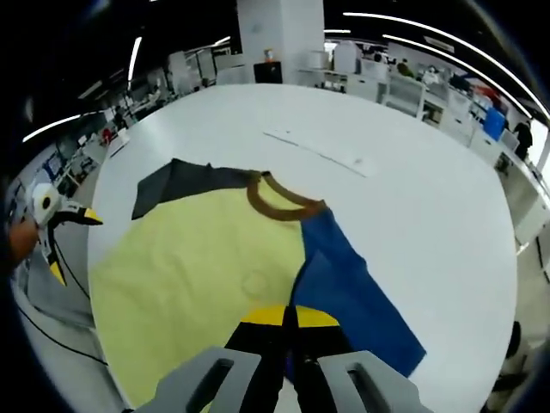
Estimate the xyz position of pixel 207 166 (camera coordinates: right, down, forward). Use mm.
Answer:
(-161, -112, 348)

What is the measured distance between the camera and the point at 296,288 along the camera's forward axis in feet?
0.615

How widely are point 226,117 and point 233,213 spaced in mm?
500

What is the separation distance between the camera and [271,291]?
0.621ft

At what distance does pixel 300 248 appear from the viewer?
0.725 feet

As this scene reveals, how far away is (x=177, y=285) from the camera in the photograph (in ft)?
0.648

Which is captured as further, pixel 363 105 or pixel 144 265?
pixel 363 105

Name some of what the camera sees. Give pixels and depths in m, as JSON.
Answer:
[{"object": "garment", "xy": [202, 280], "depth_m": 0.201}]

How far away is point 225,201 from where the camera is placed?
0.283 metres

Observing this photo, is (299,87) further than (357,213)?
Yes

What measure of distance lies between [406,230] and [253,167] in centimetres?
29.4

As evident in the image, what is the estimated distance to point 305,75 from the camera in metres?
2.110

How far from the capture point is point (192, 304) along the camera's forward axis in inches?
7.16

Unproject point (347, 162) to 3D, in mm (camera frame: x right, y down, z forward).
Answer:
(126, -114, 334)

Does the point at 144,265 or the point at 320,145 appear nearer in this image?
the point at 144,265

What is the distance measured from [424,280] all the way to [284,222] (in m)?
0.210

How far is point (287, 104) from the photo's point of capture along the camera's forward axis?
0.603m

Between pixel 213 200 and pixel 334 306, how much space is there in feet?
0.788
